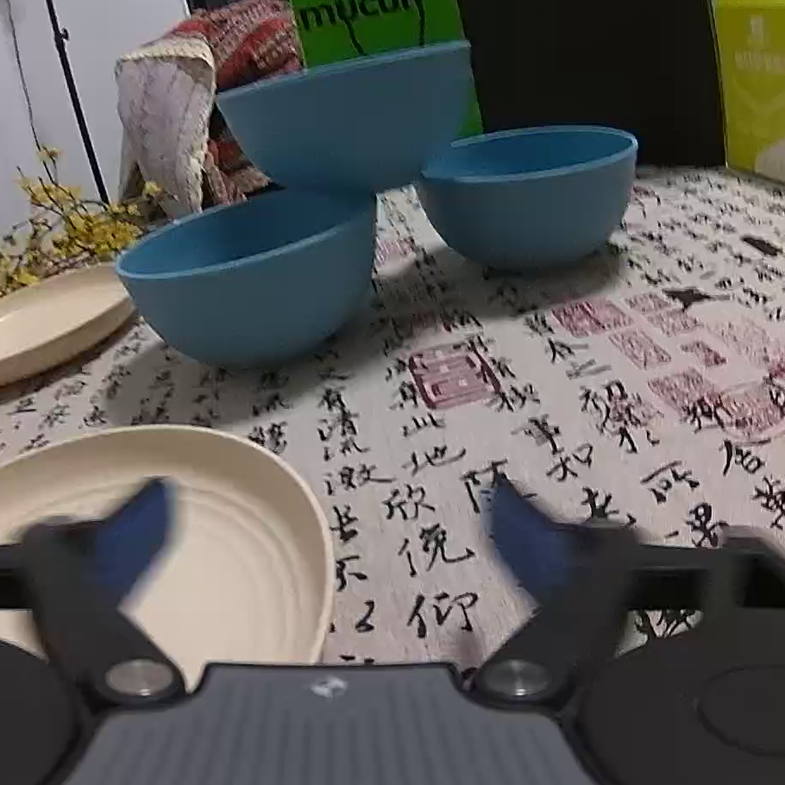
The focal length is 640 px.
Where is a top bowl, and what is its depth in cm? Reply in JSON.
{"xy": [361, 126], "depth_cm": 31.0}
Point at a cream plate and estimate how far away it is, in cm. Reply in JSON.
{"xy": [241, 585], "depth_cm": 20.8}
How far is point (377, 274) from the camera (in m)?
0.458
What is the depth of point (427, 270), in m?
0.440
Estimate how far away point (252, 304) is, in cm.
30.7
